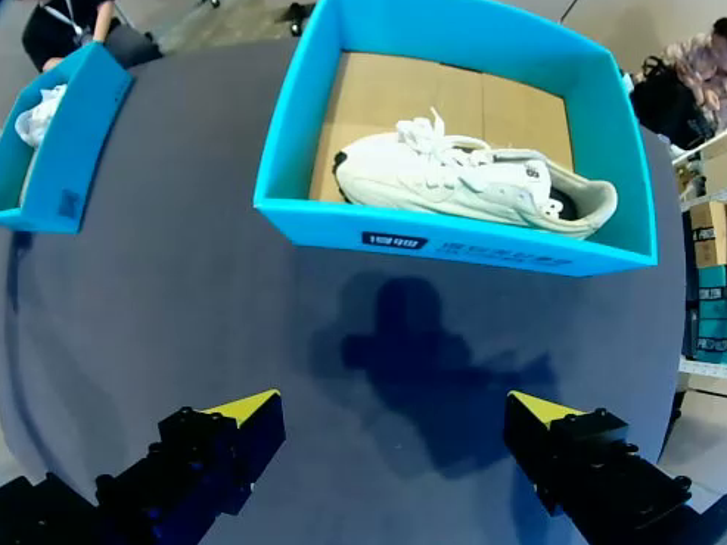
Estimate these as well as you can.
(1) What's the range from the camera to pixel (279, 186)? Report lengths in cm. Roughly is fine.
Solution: 24 cm
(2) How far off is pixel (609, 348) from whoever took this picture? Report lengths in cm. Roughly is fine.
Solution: 33 cm
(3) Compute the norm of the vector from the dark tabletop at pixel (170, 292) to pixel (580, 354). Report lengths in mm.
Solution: 545 mm
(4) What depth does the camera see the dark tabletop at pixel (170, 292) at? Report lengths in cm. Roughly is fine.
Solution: 34 cm
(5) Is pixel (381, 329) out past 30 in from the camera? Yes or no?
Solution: no
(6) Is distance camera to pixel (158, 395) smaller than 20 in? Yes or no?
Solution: yes
